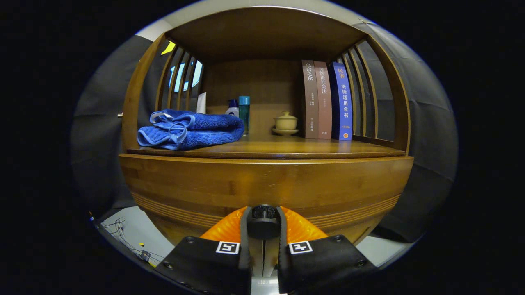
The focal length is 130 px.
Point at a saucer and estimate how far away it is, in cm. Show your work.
Pixel: (285, 132)
Edges: (273, 131), (296, 132)
Size in the image = √((296 - 273)² + (132 - 131)²) = 23 px
Real size ≈ 6.9 cm
Distance = focal length · real size / size in the image = 130 · 6.9 / 23 = 39.0 cm
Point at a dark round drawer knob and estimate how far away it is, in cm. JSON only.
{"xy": [263, 221], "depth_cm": 10.5}
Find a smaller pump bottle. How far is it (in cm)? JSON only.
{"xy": [232, 110], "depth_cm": 41.1}
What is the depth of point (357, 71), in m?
0.246
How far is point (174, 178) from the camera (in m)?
0.134
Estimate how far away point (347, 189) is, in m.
0.134
